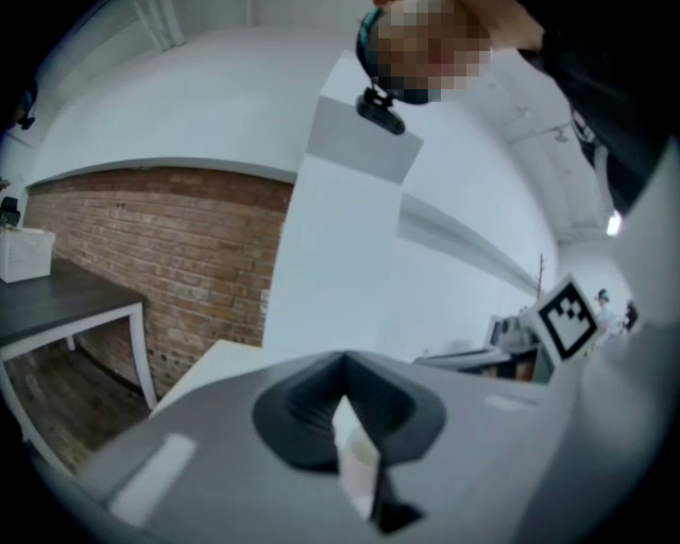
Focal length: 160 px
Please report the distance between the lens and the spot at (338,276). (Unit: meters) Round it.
0.53 meters
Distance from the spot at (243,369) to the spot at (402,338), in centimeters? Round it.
76 centimeters
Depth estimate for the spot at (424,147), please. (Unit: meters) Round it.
0.67 meters
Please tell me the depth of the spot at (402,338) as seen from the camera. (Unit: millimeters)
813 millimeters
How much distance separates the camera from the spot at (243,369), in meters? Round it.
0.34 meters
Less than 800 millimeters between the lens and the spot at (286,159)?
yep
